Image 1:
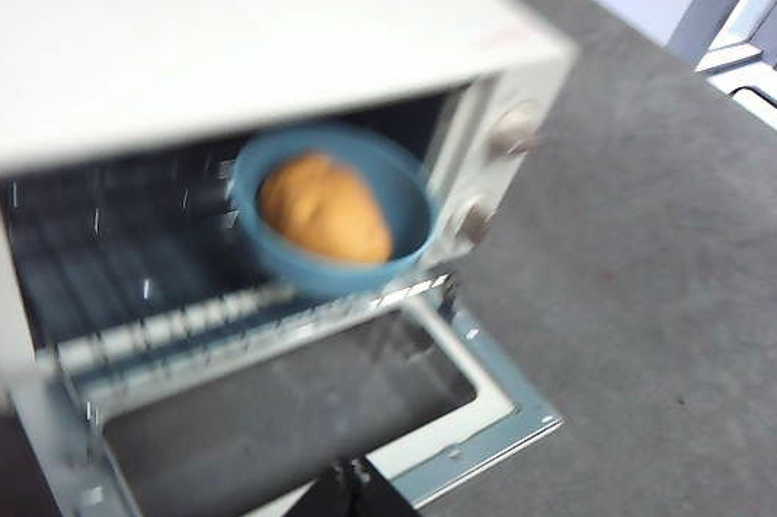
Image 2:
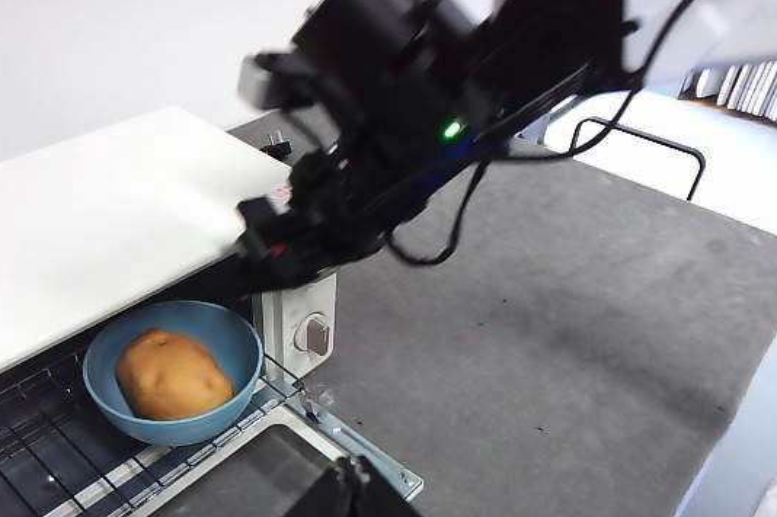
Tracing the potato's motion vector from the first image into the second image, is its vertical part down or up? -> Down
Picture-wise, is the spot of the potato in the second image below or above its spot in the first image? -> Below
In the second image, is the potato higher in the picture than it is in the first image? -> No
